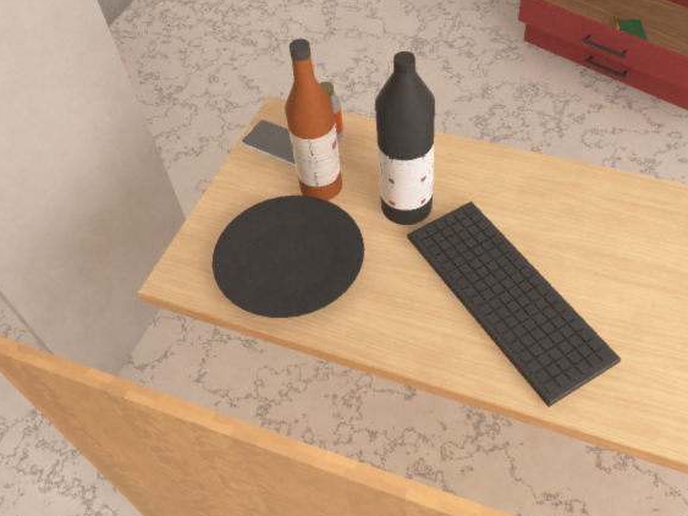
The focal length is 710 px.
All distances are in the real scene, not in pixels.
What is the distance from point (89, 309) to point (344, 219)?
765mm

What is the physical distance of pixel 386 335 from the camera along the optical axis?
1.07 metres

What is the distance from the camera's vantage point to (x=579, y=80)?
236.3cm

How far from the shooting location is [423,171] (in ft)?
3.62

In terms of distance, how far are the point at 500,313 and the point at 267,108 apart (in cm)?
63.9

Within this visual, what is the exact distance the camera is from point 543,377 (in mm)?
993

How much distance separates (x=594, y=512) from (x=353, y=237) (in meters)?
0.87

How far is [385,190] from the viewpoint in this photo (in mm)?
1151

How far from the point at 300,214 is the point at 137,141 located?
2.056ft

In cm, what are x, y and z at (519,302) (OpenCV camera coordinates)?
(26.6, 6.7, 106.8)

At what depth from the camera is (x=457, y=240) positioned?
3.765 feet

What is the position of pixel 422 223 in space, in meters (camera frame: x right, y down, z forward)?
(0.132, -0.059, 1.196)

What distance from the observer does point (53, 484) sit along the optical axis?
167.7 cm

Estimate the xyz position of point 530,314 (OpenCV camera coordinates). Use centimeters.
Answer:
(27.9, 8.5, 105.4)

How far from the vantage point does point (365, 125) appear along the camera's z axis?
1349mm

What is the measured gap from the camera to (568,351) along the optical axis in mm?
1014

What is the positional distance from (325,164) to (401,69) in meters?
0.25
